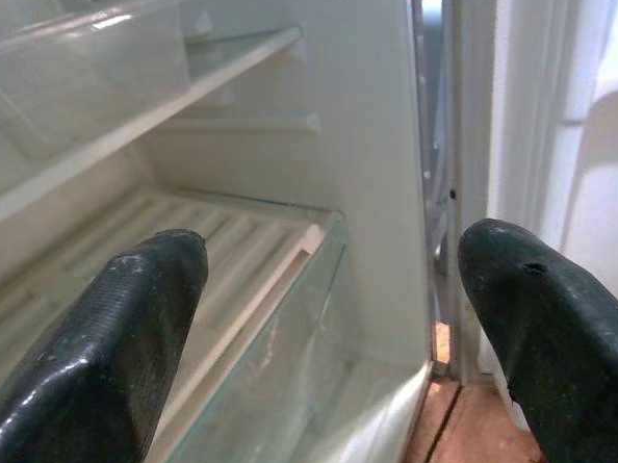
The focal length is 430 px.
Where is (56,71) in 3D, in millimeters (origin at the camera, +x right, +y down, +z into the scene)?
(-119, -75, 198)

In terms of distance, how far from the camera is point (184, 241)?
9.2cm

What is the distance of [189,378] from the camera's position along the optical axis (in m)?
0.277

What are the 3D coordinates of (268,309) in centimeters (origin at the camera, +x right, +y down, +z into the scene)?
(-3.2, 6.3, 34.6)

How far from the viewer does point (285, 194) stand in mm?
436

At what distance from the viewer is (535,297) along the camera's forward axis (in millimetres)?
73

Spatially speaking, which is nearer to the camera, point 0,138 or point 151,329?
point 151,329

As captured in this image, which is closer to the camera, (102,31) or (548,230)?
(102,31)

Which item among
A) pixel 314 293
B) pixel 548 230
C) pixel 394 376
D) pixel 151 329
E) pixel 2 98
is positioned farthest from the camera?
pixel 394 376

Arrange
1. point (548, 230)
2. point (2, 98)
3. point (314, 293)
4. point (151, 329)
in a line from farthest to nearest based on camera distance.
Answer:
1. point (314, 293)
2. point (548, 230)
3. point (2, 98)
4. point (151, 329)

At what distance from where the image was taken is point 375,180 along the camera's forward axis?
382mm

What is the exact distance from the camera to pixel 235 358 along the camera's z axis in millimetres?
316

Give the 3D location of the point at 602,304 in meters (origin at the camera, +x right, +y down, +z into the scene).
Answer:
(0.045, 0.011, 0.064)

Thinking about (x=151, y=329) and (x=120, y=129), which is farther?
(x=120, y=129)

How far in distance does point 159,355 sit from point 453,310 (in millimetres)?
432

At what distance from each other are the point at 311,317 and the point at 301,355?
0.037 m

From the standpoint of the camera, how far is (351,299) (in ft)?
1.598

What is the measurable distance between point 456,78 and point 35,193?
0.883 ft

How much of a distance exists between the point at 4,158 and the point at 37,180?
18 mm

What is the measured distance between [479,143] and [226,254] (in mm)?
227

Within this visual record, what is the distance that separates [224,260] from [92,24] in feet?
0.694

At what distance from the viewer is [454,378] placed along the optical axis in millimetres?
538

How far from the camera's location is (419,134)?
1.106 feet
